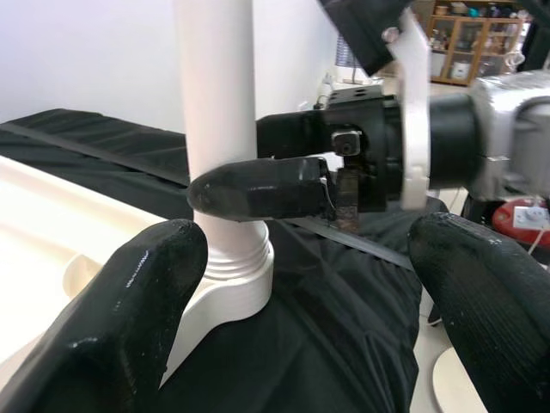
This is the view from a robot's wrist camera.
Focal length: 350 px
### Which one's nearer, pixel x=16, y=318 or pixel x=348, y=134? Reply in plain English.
Between pixel x=16, y=318 and pixel x=348, y=134, the one more in the foreground is pixel x=348, y=134.

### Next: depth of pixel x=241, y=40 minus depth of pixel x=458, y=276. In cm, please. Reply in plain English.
Depth-wise, pixel x=241, y=40 exceeds pixel x=458, y=276 by 6.6 cm.

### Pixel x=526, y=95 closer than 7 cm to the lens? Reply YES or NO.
NO

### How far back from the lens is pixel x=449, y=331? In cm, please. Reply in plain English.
The picture puts pixel x=449, y=331 at a depth of 8.1 cm.

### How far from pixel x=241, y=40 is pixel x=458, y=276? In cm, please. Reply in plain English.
The Euclidean distance from pixel x=458, y=276 to pixel x=241, y=40 measures 12.0 cm.

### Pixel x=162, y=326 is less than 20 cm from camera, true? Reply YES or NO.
YES

